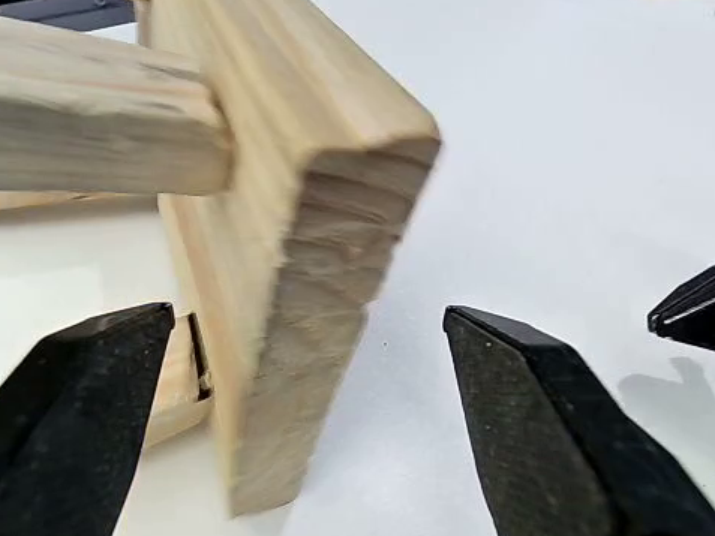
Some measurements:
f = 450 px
Straight-line distance, the surface at x=370, y=174 to the surface at x=246, y=65: 3.4 centimetres.
The surface at x=113, y=54 sits 8.6 centimetres from the camera.
The surface at x=246, y=65 is at a depth of 8.3 centimetres.
The distance between the lens and the surface at x=215, y=144 is 8.9 centimetres.
The surface at x=382, y=211 lies at roughly 7.6 centimetres from the camera.
From the lens, the surface at x=370, y=174 is about 7.0 centimetres away.
